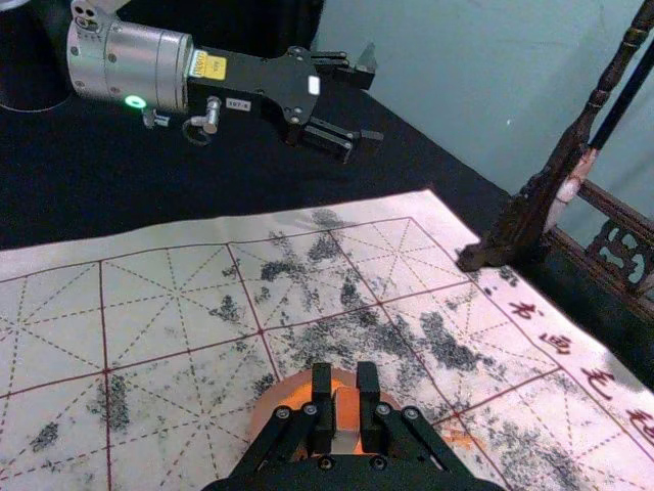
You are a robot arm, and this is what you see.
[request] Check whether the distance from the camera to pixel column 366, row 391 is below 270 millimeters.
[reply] yes
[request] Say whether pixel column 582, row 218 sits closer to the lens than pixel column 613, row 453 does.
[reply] no
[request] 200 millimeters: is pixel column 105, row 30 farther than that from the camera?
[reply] yes
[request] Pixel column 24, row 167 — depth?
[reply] That's 390 millimeters.
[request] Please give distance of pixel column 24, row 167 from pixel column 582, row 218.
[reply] Roughly 562 millimeters in a straight line.
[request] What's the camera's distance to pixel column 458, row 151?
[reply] Looks like 558 millimeters.
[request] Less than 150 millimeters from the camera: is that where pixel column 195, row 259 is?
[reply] no
